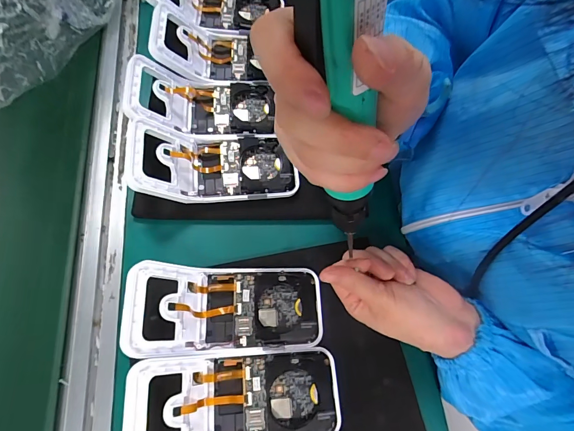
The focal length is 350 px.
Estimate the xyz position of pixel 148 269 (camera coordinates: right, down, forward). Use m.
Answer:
(-0.118, 0.046, 0.298)

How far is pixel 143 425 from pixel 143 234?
179mm

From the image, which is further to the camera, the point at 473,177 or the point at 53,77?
the point at 53,77

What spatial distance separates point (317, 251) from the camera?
0.364 metres

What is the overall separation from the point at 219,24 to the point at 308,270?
1.152 ft

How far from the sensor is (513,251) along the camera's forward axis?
0.821 ft

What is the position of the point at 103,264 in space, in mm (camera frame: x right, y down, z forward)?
(-194, 51, 369)

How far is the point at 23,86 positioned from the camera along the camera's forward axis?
42.9cm

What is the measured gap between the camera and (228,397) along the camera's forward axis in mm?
303

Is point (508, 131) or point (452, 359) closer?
point (508, 131)

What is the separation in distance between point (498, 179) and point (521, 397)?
0.545 ft

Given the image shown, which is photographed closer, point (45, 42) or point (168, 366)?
point (168, 366)

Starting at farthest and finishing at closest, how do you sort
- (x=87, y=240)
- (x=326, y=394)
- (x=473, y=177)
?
(x=87, y=240) → (x=326, y=394) → (x=473, y=177)

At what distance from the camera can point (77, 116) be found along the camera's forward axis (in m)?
0.446

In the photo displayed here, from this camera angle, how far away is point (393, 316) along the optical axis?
0.921 ft

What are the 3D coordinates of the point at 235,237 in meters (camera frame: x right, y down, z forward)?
(-0.056, 0.023, 0.376)

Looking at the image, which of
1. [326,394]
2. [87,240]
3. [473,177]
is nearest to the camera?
[473,177]

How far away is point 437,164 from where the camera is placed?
29.4cm

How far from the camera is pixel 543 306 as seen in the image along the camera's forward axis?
24.7 cm

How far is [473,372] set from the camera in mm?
274

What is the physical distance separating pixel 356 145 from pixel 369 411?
0.265 m

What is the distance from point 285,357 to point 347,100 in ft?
0.800

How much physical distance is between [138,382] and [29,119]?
366mm
